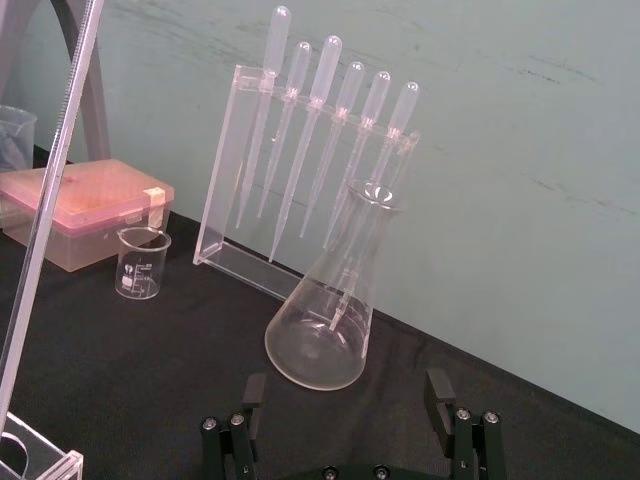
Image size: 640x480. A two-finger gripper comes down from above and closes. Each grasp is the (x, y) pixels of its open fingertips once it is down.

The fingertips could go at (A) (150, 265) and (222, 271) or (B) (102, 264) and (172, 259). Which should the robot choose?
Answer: B

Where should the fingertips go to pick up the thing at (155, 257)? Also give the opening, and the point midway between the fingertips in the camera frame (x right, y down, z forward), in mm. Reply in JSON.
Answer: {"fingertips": [[99, 263], [179, 270]], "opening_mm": 62, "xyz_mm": [-153, 17, 329]}

